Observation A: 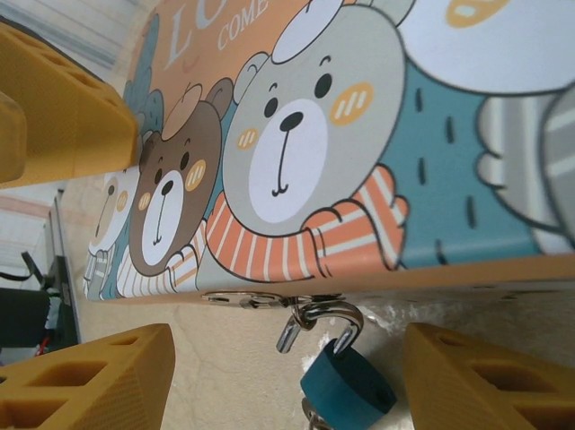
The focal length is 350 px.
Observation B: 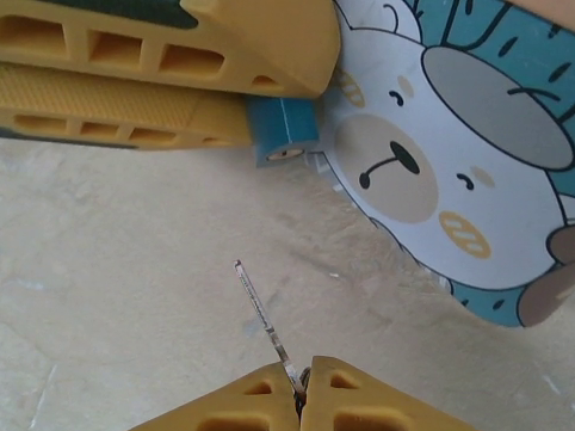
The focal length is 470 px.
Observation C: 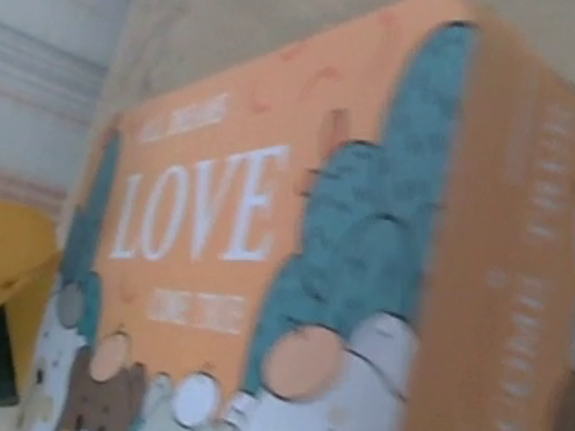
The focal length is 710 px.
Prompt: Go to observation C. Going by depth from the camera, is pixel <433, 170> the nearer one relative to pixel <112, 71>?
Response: Yes.

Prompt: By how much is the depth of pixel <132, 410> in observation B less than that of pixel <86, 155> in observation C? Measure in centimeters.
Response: 40.3 cm.

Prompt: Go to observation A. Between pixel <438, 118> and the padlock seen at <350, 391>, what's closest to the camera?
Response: Pixel <438, 118>.

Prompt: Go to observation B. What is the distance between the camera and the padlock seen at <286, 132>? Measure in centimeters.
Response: 10.0 cm.

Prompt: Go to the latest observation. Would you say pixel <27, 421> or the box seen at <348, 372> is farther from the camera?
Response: Pixel <27, 421>.

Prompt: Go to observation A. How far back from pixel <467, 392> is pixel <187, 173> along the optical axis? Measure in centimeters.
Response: 2.5 cm.

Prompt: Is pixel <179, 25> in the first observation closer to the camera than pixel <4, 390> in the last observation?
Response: Yes.

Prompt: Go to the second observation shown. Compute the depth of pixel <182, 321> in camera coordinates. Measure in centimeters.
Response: 17.3 cm.

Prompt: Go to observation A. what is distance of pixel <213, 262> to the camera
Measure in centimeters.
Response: 6.9 cm.

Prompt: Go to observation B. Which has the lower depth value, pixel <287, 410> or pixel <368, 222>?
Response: Pixel <287, 410>.

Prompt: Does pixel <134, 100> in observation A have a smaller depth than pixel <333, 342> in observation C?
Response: No.

